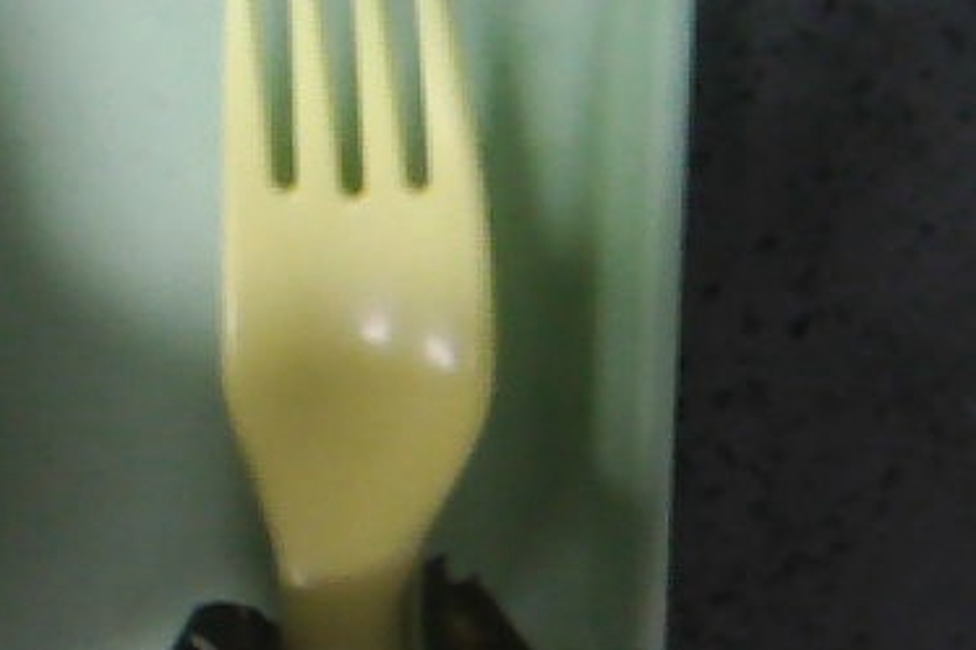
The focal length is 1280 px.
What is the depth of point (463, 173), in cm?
11.1
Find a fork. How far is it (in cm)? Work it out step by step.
Pixel: (356, 338)
Opposite edges: (244, 454), (468, 454)
Size in pixels = 468 − 244 = 224 px
Actual size ≈ 1.9 cm
Depth = focal length × actual size ÷ size in pixels = 1280 × 1.9 ÷ 224 = 10.9 cm
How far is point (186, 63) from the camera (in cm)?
12.1
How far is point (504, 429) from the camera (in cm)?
12.7
